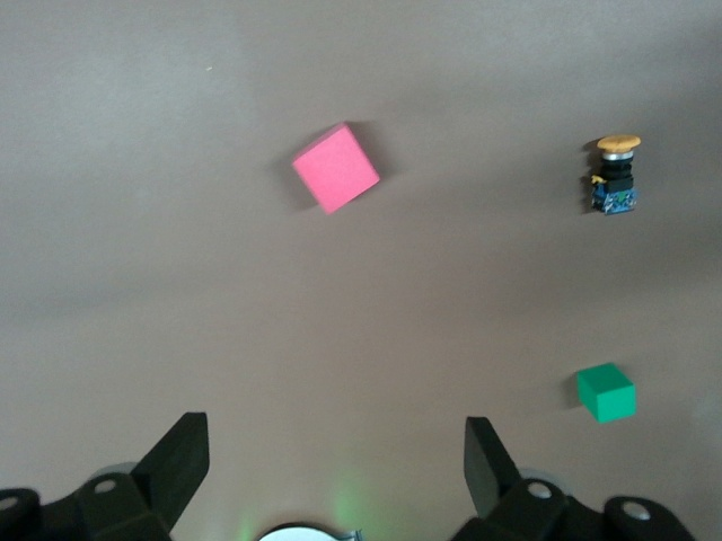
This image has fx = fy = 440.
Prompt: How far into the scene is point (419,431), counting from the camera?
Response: Approximately 60.9 cm

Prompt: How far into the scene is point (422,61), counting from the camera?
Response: Approximately 42.6 cm

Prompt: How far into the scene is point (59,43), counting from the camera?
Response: Approximately 39.9 cm

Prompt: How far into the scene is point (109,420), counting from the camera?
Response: Approximately 56.8 cm

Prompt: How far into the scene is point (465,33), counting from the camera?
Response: Approximately 41.9 cm

